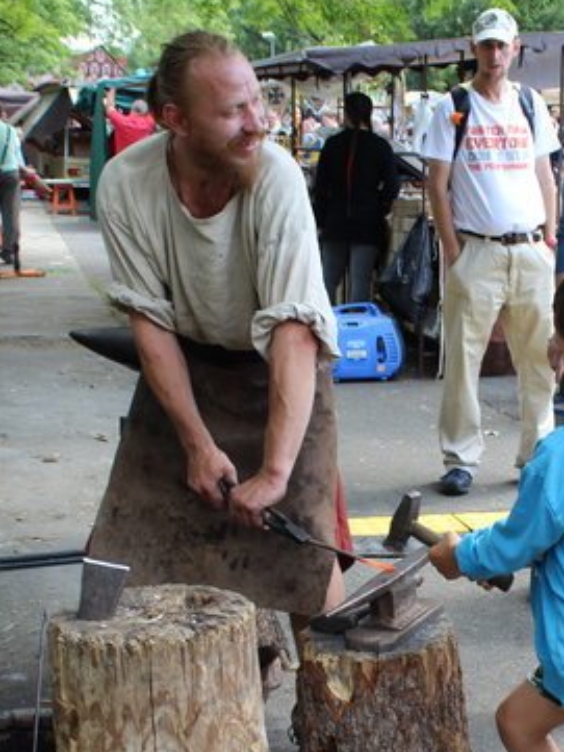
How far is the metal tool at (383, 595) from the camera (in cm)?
341.6
